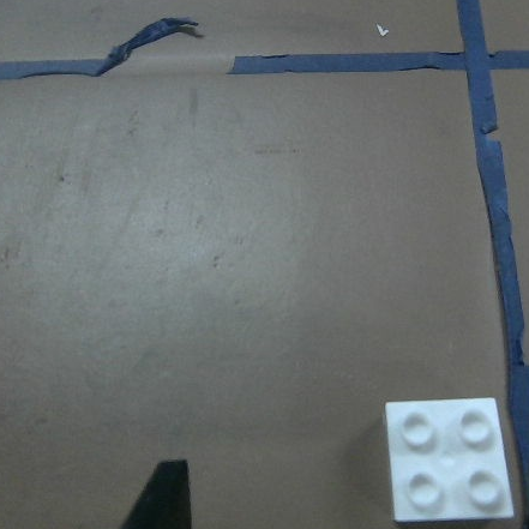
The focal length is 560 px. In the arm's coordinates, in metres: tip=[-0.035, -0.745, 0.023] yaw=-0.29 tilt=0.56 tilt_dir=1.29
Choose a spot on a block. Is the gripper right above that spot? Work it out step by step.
Block: at (446, 444)
Where the gripper would land: (353, 477)
Gap right in the picture ~ 0.026 m
Gap up in the picture ~ 0.006 m
Picture right, in the arm's axes = (cos(yaw), sin(yaw)) = (cos(-0.29), sin(-0.29)) = (0.958, -0.286)
Picture up, in the arm's axes = (-sin(yaw), cos(yaw)) = (0.286, 0.958)
Move = gap right * picture right + gap up * picture up = 0.026 * (0.958, -0.286) + 0.006 * (0.286, 0.958) = (0.027, -0.002) m
Goal = tip + move = (-0.035, -0.745) + (0.027, -0.002) = (-0.008, -0.747) m
Length of the move = sqrt(0.027**2 + (-0.002)**2) = 0.027 m
Lined up (within 0.02 m)? 0.027 >= 0.02, so no
